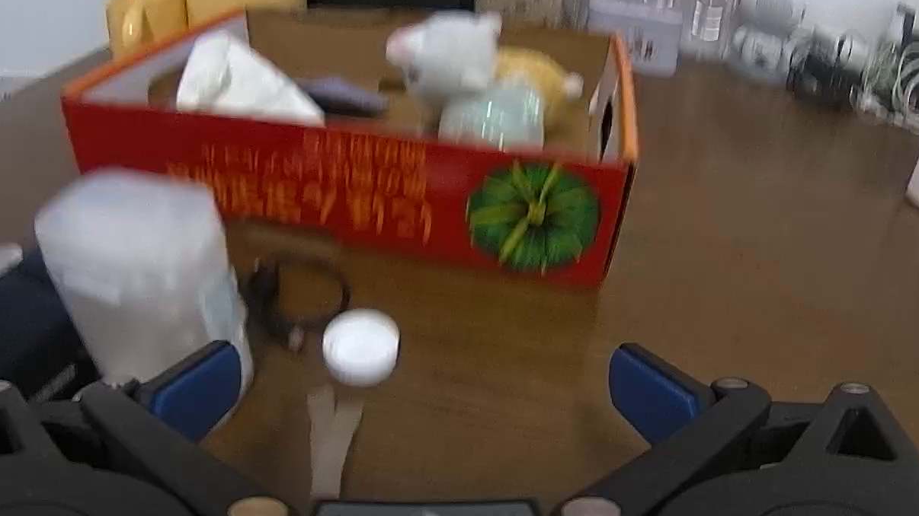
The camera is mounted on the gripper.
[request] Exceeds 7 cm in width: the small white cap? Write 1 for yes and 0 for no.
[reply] 0
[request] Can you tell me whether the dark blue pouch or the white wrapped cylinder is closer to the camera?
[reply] the white wrapped cylinder
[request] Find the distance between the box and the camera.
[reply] 26.3 cm
